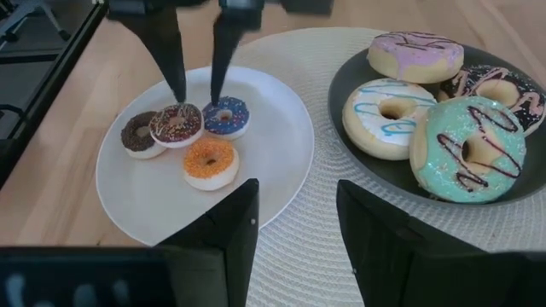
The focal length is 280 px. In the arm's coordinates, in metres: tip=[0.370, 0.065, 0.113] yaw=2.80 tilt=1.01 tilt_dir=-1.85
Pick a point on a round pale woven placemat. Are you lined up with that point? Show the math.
Round pale woven placemat: at (324, 247)
Spot straight below the gripper: (301, 270)
Offset right in the image ≈ 0.018 m
Offset up in the image ≈ 0.016 m
Image right, in the arm's axes = (cos(yaw), sin(yaw)) = (cos(2.80), sin(2.80)) = (-0.942, 0.335)
Image up, in the arm's axes = (-sin(yaw), cos(yaw)) = (-0.335, -0.942)
Move = offset right · image right + offset up · image up = 0.018 · (-0.942, 0.335) + 0.016 · (-0.335, -0.942) = (-0.022, -0.009) m
Goal = tip + move = (0.370, 0.065) + (-0.022, -0.009) = (0.348, 0.056) m
Distance to move = √((-0.022)² + (-0.009)²) = 0.024 m
Lined up (within 0.02 m)? 0.024 ≥ 0.02, so no
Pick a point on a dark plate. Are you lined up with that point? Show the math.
Dark plate: at (341, 85)
Spot straight below the gripper: (301, 270)
Offset right in the image ≈ 0.050 m
Offset up in the image ≈ 0.165 m
Image right, in the arm's axes = (cos(yaw), sin(yaw)) = (cos(2.80), sin(2.80)) = (-0.942, 0.335)
Image up, in the arm's axes = (-sin(yaw), cos(yaw)) = (-0.335, -0.942)
Move = offset right · image right + offset up · image up = 0.050 · (-0.942, 0.335) + 0.165 · (-0.335, -0.942) = (-0.102, -0.139) m
Goal = tip + move = (0.370, 0.065) + (-0.102, -0.139) = (0.268, -0.074) m
Distance to move = √((-0.102)² + (-0.139)²) = 0.172 m
Lined up (within 0.02 m)? 0.172 ≥ 0.02, so no
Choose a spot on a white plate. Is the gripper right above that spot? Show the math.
White plate: at (281, 162)
Spot straight below the gripper: (301, 270)
Offset right in the image ≈ -0.012 m
Offset up in the image ≈ 0.087 m
Image right, in the arm's axes = (cos(yaw), sin(yaw)) = (cos(2.80), sin(2.80)) = (-0.942, 0.335)
Image up, in the arm's axes = (-sin(yaw), cos(yaw)) = (-0.335, -0.942)
Move = offset right · image right + offset up · image up = -0.012 · (-0.942, 0.335) + 0.087 · (-0.335, -0.942) = (-0.018, -0.086) m
Goal = tip + move = (0.370, 0.065) + (-0.018, -0.086) = (0.352, -0.021) m
Distance to move = √((-0.018)² + (-0.086)²) = 0.088 m
Lined up (within 0.02 m)? 0.088 ≥ 0.02, so no
